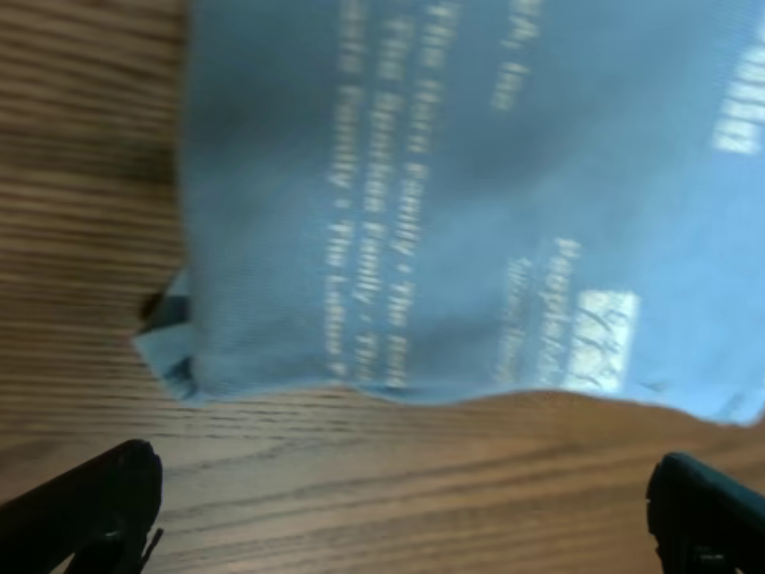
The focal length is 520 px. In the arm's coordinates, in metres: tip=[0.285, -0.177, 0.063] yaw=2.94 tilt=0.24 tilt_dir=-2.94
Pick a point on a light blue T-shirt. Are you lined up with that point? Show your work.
Light blue T-shirt: at (531, 193)
Where the gripper would land: (361, 334)
Error right in the image ~ 0.049 m
Error up in the image ~ 0.039 m
Image right, in the arm's axes = (cos(yaw), sin(yaw)) = (cos(2.94), sin(2.94)) = (-0.980, 0.200)
Image up, in the arm's axes = (-sin(yaw), cos(yaw)) = (-0.200, -0.980)
Move = error right * image right + error up * image up = 0.049 * (-0.980, 0.200) + 0.039 * (-0.200, -0.980) = (-0.056, -0.028) m
Target = tip + move = (0.285, -0.177) + (-0.056, -0.028) = (0.229, -0.205) m
Length of the move = sqrt((-0.056)**2 + (-0.028)**2) = 0.063 m
Lined up (within 0.02 m)? 0.063 >= 0.02, so no
